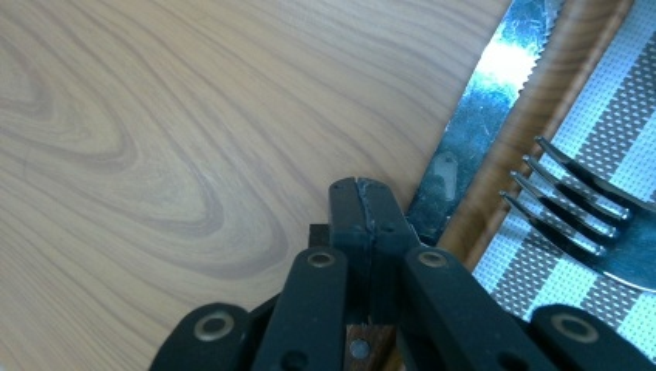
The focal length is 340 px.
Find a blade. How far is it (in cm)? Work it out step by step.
Location: (515, 47)
Endpoints: (458, 103), (501, 126)
Apparent size = √((501 - 458)² + (126 - 103)²) = 49 px
Real size ≈ 1.4 cm
Distance from the camera = focal length · real size / apparent size = 340 · 1.4 / 49 = 9.7 cm
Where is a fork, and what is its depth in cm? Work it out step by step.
Location: (604, 235)
Endpoints: (570, 254), (612, 184)
Apparent size = √((612 - 570)² + (254 - 184)²) = 82 px
Real size ≈ 2.4 cm
Distance from the camera = focal length · real size / apparent size = 340 · 2.4 / 82 = 10.0 cm
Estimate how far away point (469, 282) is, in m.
0.060
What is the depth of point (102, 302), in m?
0.135
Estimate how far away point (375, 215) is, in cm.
7.8
